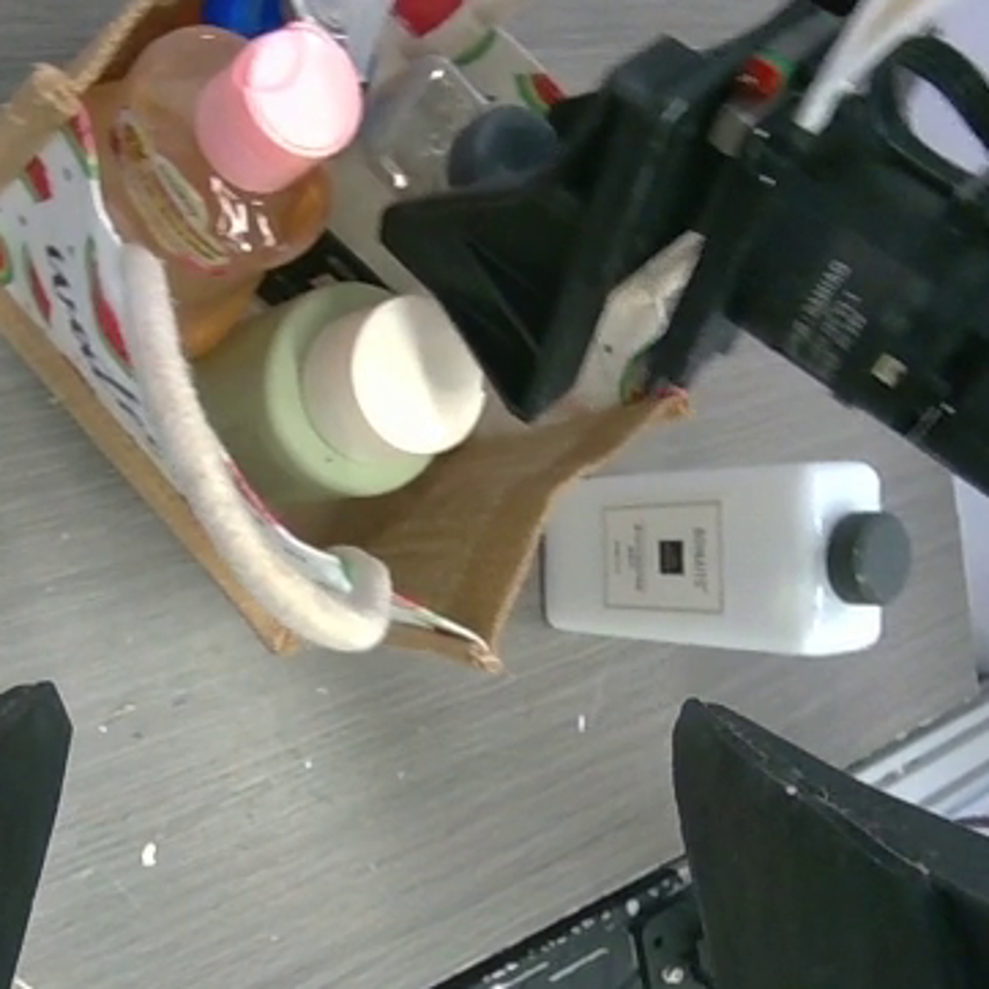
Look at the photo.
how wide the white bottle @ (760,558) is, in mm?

73 mm

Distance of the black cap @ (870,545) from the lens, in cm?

39 cm

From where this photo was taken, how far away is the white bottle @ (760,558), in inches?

17 in

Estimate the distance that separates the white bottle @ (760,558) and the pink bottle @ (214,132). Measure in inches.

11 in

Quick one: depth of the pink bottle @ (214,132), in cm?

25 cm

